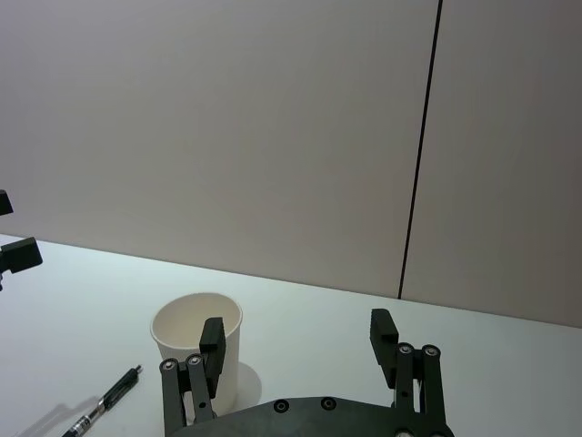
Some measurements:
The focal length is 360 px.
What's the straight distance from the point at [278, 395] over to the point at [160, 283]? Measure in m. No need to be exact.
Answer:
0.29 m
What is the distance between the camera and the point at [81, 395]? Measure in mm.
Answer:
426 mm
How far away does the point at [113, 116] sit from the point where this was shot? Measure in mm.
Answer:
587 mm
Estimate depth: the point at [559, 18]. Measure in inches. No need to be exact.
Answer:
15 in
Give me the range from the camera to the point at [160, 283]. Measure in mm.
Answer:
606 mm
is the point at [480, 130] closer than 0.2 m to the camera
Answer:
no
